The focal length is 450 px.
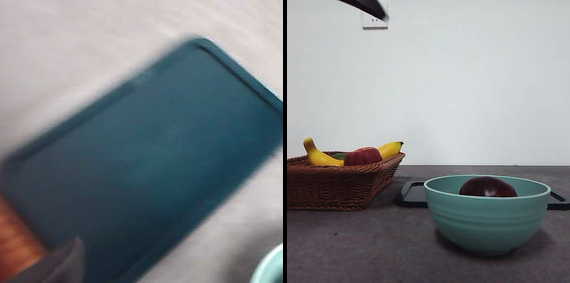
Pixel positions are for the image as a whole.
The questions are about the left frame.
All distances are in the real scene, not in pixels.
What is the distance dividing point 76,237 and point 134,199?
0.194ft

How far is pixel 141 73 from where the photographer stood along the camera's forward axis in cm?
48.3

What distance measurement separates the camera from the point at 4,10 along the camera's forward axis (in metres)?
0.526

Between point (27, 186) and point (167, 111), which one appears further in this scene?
point (167, 111)

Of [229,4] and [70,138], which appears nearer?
[70,138]

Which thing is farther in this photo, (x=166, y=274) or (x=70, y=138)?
(x=70, y=138)

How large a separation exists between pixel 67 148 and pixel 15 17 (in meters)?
0.181

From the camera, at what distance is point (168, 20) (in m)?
0.522

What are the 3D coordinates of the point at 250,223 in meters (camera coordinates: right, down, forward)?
(0.099, 0.076, 0.401)

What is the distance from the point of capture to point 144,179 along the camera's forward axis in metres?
0.420

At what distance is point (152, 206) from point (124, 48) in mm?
189

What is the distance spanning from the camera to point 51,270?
0.347ft

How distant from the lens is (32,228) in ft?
1.300

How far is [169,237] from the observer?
39.1cm

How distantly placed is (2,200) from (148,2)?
28.0cm

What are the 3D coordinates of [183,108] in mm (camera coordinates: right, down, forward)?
(43, -34, 459)

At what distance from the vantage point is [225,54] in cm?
49.2
